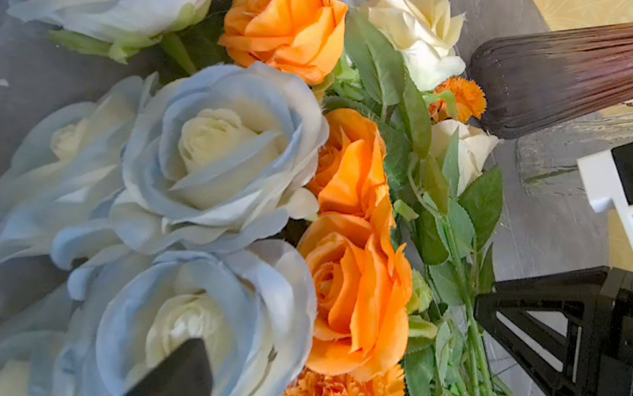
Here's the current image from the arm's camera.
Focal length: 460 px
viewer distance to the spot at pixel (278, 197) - 186mm.
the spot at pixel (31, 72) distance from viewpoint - 214mm.
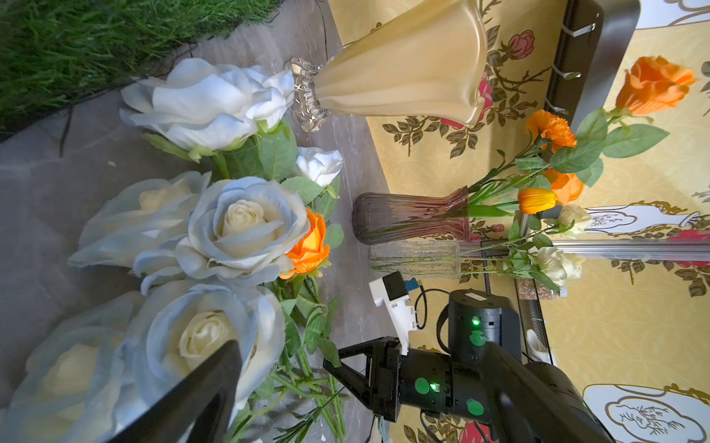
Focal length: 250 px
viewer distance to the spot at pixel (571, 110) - 397mm.
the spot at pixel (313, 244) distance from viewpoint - 214mm.
